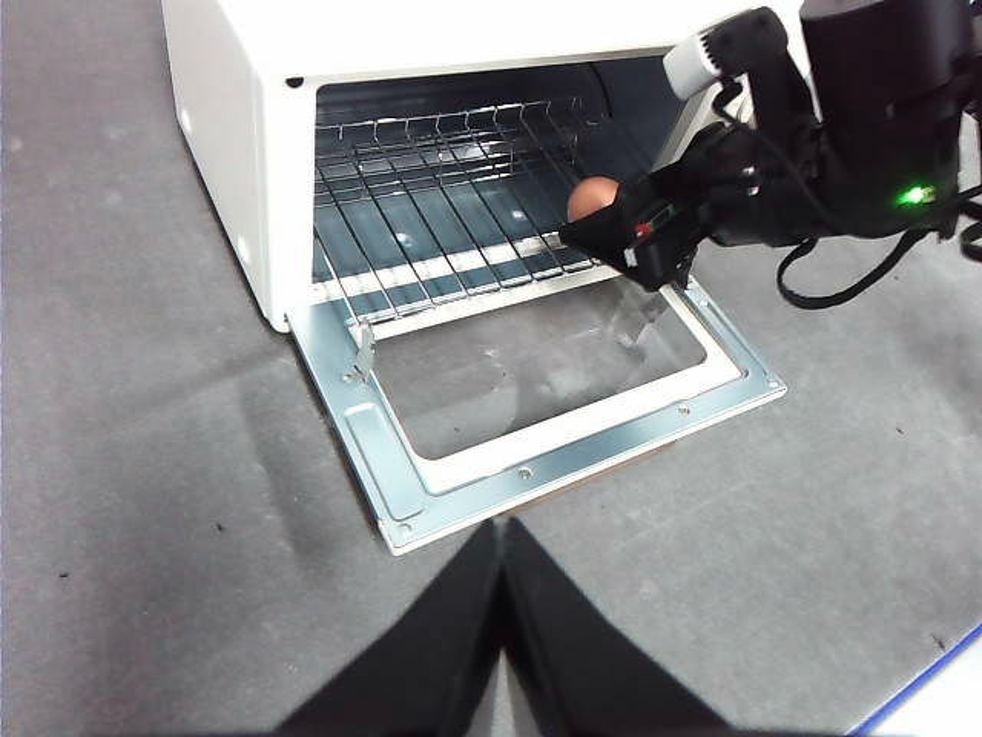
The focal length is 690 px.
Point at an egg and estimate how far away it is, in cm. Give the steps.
Location: (594, 192)
Edges: (569, 206), (616, 181)
Size in pixels = sqrt((616 - 569)^2 + (206 - 181)^2) = 53 px
Physical size ≈ 3.6 cm
Distance = focal length * physical size / size in pixels = 690 * 3.6 / 53 = 46.9 cm
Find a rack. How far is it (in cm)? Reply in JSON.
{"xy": [441, 208], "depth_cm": 52.6}
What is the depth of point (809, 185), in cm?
33.6
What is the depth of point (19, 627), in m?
0.323
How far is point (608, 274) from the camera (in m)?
0.536
